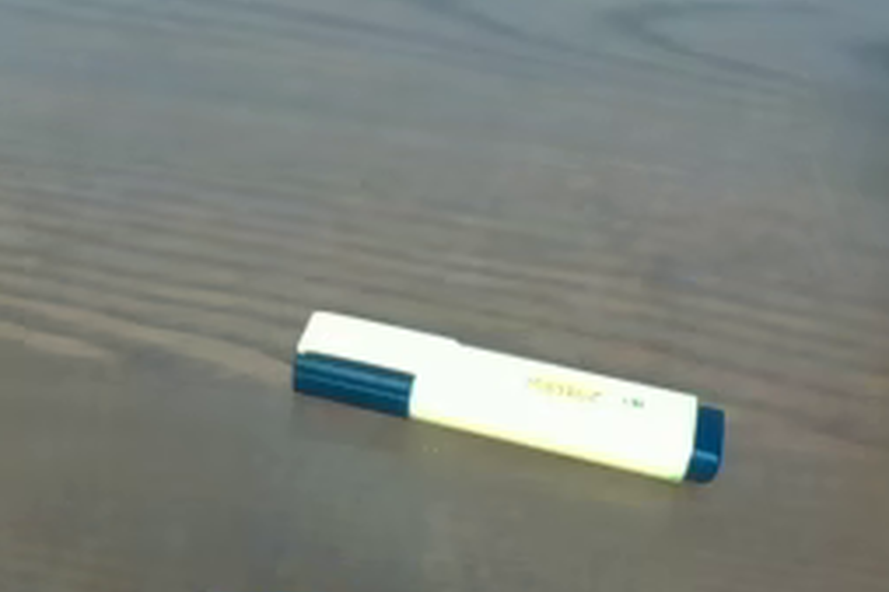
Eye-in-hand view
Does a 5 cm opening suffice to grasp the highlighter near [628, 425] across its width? Yes.
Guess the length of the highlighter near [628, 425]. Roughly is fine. 12 cm.
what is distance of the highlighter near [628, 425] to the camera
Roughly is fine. 30 cm.
